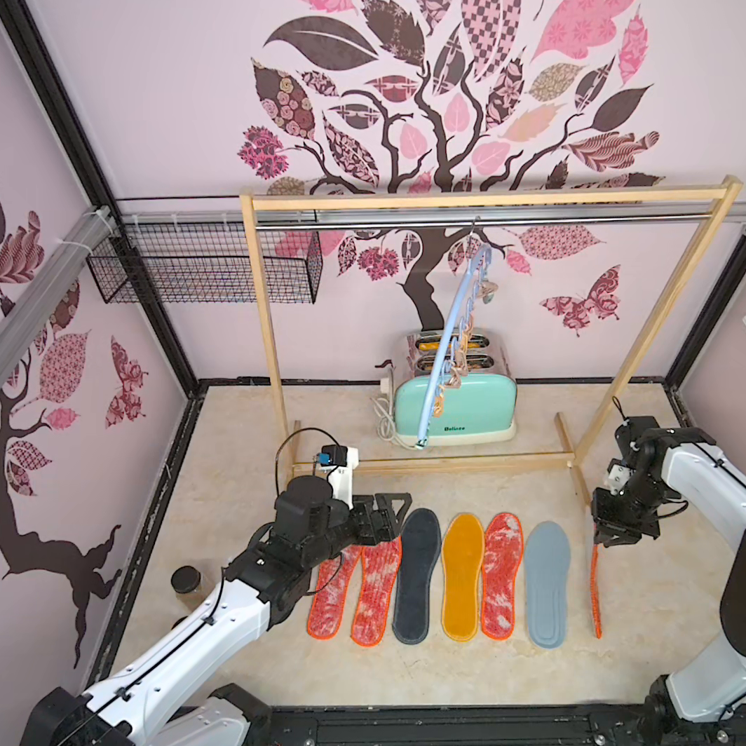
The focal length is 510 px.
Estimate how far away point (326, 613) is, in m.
0.88
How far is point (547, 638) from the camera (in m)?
0.84
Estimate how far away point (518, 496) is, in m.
1.04
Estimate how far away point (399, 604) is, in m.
0.89
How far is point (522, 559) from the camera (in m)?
0.95
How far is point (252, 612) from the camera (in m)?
0.54
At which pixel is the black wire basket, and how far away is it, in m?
(188, 273), 1.076 m
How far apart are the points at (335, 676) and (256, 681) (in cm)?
12.7
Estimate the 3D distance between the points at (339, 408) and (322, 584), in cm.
44.5
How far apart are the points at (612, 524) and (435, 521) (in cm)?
33.8
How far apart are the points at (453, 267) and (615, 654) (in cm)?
78.2
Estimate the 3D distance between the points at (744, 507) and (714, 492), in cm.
4.1
